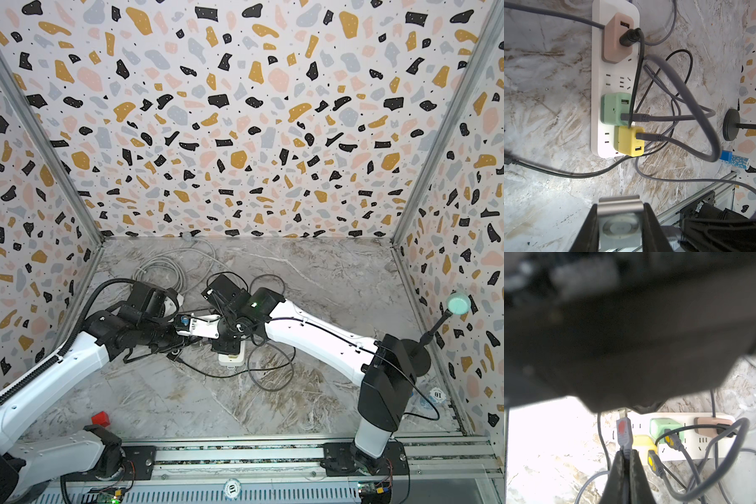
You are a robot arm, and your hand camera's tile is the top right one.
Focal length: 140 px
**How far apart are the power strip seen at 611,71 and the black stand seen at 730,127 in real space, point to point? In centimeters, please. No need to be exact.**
53 centimeters

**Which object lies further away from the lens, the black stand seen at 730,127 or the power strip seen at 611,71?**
I'd go with the black stand.

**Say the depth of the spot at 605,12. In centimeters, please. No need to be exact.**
Its depth is about 21 centimeters.

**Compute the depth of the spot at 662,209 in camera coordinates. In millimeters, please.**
380 millimeters or so.

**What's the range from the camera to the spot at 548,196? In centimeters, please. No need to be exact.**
It's about 20 centimeters away.

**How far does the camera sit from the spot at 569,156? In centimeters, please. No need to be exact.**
Estimated at 22 centimeters.

